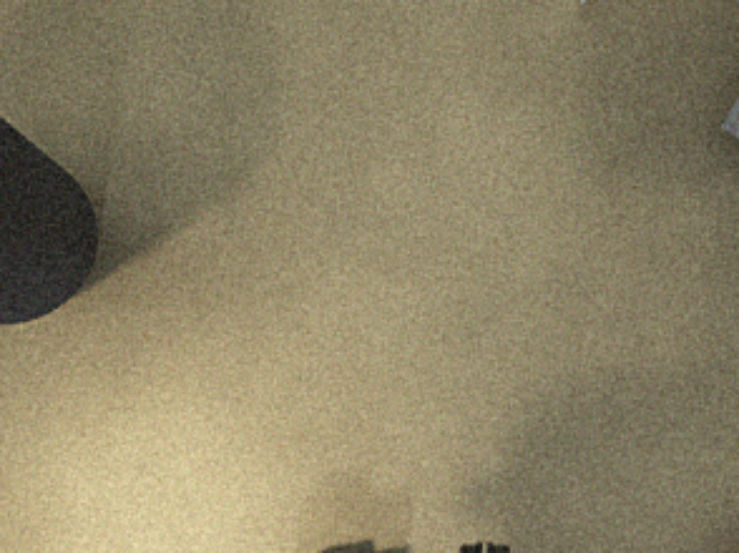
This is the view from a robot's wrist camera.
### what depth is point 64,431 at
185 millimetres

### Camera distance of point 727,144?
190 millimetres

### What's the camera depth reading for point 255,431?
183 millimetres

